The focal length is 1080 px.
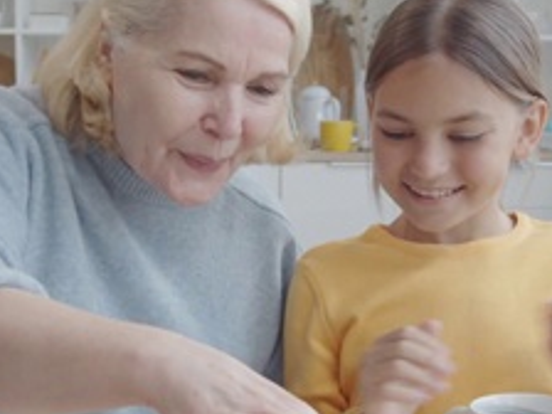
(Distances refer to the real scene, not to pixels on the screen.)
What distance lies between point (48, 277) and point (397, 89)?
50 centimetres

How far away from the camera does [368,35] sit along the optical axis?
14.0ft

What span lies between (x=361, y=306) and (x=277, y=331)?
0.47ft

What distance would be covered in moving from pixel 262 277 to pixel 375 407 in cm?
38

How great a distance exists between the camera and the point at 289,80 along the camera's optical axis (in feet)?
4.31

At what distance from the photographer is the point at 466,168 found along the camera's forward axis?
1368mm

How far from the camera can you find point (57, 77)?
1.39 m

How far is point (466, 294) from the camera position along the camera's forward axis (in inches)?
57.1

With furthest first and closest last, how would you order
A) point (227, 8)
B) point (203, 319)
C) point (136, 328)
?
1. point (203, 319)
2. point (227, 8)
3. point (136, 328)

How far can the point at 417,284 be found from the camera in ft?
4.79

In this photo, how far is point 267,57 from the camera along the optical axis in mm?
1249

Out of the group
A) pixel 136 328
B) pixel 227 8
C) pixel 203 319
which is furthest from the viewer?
pixel 203 319

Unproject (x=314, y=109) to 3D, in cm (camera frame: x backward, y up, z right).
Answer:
(-392, 35, 14)

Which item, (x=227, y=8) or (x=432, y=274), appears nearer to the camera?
(x=227, y=8)

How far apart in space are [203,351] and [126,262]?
0.62 metres

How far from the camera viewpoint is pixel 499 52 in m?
1.37

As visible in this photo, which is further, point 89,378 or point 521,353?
point 521,353

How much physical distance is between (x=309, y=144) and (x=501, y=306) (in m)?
2.42

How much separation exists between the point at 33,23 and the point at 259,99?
2.89 meters

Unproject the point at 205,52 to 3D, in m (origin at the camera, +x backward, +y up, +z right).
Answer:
(-1.23, 0.17, -0.08)

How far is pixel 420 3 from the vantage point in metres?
1.43

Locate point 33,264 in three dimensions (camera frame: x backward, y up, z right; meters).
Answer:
(-1.33, -0.07, -0.30)
